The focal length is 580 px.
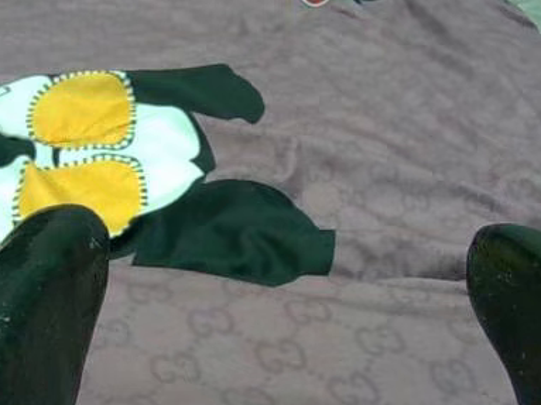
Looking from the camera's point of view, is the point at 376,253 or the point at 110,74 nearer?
the point at 376,253

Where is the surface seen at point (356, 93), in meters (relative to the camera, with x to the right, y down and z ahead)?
(0.065, -0.083, 0.440)

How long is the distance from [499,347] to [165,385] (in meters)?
0.13

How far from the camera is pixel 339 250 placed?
0.910ft

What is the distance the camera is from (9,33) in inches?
17.66

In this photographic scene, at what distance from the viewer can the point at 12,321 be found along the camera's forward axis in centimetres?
6.4

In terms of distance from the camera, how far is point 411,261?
278 mm

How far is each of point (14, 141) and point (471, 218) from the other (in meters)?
0.26

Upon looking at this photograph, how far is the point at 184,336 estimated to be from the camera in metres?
0.21

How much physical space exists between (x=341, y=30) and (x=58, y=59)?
0.26 metres

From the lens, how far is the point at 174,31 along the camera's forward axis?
494 millimetres

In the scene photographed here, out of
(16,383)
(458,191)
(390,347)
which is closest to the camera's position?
(16,383)

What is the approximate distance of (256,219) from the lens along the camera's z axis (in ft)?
0.96

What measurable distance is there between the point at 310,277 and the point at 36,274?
0.20 meters

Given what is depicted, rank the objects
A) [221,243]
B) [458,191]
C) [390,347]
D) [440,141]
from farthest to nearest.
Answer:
1. [440,141]
2. [458,191]
3. [221,243]
4. [390,347]

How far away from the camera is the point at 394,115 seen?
1.377ft

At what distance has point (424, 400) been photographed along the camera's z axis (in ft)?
0.64

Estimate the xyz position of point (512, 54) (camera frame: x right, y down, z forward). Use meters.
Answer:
(0.229, -0.141, 0.552)

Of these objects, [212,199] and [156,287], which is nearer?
[156,287]

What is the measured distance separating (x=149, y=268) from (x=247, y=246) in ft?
0.18

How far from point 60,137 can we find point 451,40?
0.39 metres

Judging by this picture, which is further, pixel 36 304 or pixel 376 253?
pixel 376 253

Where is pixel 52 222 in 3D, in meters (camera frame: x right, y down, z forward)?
(-0.034, 0.003, 0.090)
